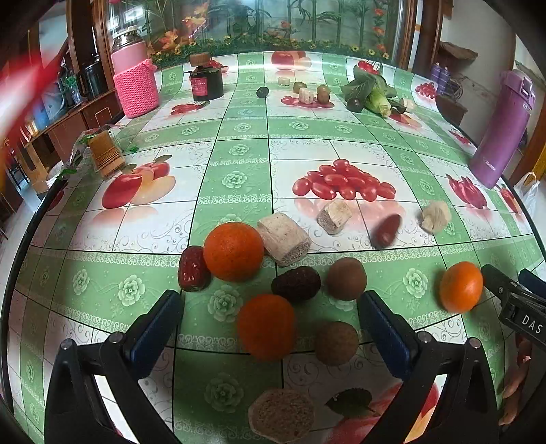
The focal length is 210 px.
Input: If a robot asked for the item further right, in the camera's view, chose wrongly, which did it take, the red date near <193, 269> or the pale cut chunk?
Output: the red date
Input: A laser rangefinder at the camera fires one pulse that strikes both the orange near <234, 251> and the wafer pack. Does the reflection off the orange near <234, 251> come back earlier?
Output: yes
Input: If the robot visits the pale cut chunk first and then the red date near <193, 269>, which way does it travel between them, right or left?
Output: left
Input: From which side should air be blown at the wafer pack to move it away from the photo's middle, left or right?
Output: right
Input: To put the wafer pack at the image centre by turning the camera, should the camera turn left or right?
Output: left
Input: If the wafer pack gets picked up only if it is not closer to the camera than the dark date near <296, 283>, does the wafer pack get picked up?
Output: yes
